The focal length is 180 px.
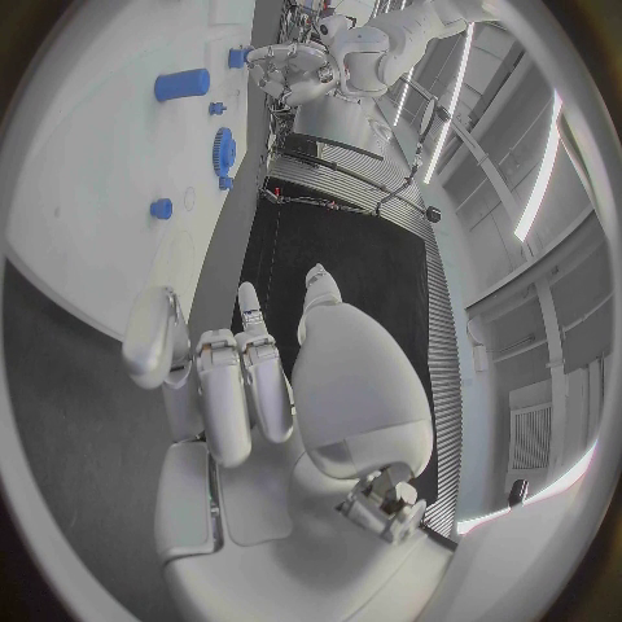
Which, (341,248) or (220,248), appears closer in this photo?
(220,248)

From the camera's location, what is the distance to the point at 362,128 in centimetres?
59.0

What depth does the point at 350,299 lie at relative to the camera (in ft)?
2.964

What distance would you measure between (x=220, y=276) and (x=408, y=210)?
4.901 feet

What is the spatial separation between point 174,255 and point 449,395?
1.642 meters

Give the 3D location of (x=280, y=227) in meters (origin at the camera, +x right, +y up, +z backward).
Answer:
(-0.132, 0.351, -0.885)

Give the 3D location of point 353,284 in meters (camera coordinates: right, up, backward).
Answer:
(0.258, 0.109, -0.920)

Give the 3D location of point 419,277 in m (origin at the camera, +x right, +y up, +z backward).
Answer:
(0.809, 0.180, -1.079)

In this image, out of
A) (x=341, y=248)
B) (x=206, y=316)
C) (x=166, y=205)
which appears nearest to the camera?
(x=166, y=205)

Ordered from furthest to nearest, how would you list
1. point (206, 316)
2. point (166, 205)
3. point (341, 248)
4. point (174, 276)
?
point (341, 248), point (206, 316), point (174, 276), point (166, 205)

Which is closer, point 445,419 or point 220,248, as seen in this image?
point 220,248

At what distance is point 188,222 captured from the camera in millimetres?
179

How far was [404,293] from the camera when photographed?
3.318ft

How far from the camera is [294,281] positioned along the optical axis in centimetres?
84.5

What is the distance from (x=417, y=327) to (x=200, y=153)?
4.019 feet

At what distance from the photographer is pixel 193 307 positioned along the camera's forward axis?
245 millimetres

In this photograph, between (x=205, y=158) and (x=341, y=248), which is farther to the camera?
(x=341, y=248)

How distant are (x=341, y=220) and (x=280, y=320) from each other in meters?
0.600

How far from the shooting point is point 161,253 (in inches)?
5.28

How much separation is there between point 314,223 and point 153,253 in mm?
904

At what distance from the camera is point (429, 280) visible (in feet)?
3.747

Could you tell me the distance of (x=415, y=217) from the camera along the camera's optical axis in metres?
1.238

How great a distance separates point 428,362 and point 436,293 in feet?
1.491
